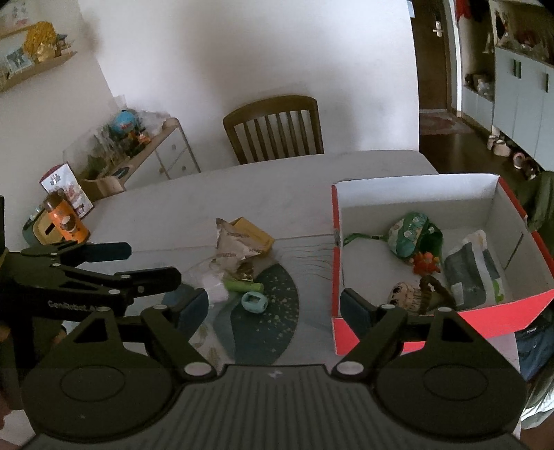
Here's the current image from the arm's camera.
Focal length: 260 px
Input: Tell me the distance from the camera to point (117, 118). Measure in millimetres.
Output: 1107 millimeters
Input: Depth-wise, point (191, 156) or point (217, 73): which comes first?
Output: Point (217, 73)
Input: how much behind point (467, 298) is point (260, 97)
Measure in millimetres.
Output: 903 millimeters
Input: I'd like the distance from the camera to point (293, 168). Measure in millimetres.
Output: 614 millimeters
